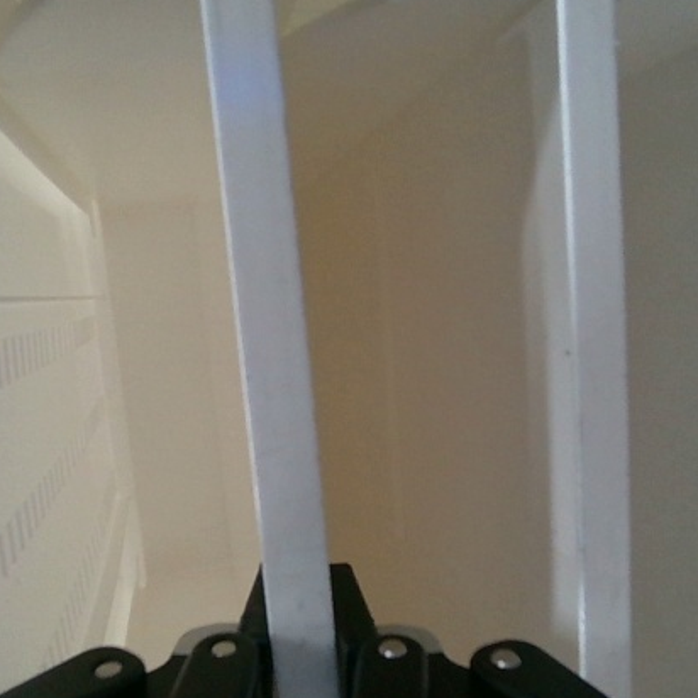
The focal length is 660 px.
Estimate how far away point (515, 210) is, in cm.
15.6
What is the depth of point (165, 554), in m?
0.463
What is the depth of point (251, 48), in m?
0.100
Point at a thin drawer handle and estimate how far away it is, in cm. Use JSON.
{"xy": [271, 334], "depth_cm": 10.7}
